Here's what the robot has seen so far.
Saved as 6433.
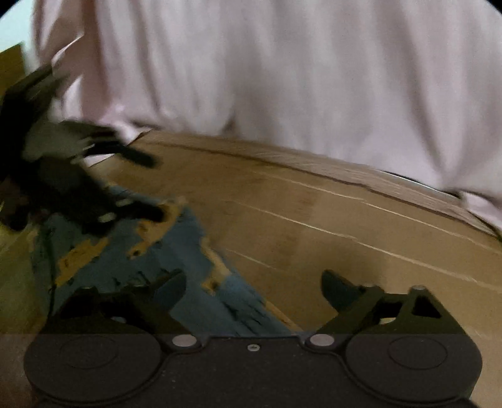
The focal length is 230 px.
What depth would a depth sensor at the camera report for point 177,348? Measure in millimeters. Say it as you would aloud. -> Fifty-one millimetres
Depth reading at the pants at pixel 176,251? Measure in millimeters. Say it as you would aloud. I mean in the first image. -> Two hundred twenty-seven millimetres
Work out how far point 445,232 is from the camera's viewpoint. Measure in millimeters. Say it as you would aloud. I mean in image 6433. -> Two hundred twenty-five millimetres
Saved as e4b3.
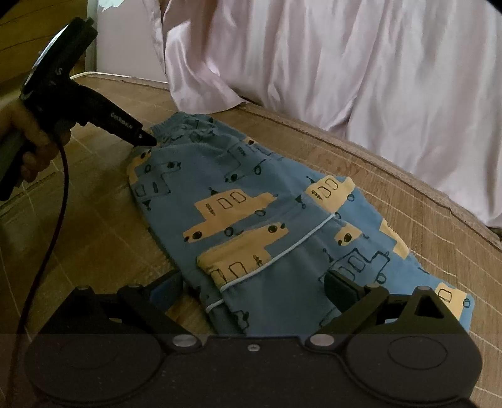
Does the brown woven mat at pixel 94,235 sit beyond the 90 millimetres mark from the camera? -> Yes
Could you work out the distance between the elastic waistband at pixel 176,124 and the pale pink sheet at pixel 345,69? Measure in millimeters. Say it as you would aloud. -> Three hundred twenty-six millimetres
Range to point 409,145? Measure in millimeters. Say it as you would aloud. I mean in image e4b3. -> Three hundred fifty-two millimetres
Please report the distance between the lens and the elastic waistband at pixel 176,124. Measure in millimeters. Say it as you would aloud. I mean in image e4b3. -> Two hundred ninety-eight millimetres
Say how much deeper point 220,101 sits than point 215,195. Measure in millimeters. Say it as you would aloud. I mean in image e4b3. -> Two hundred one millimetres
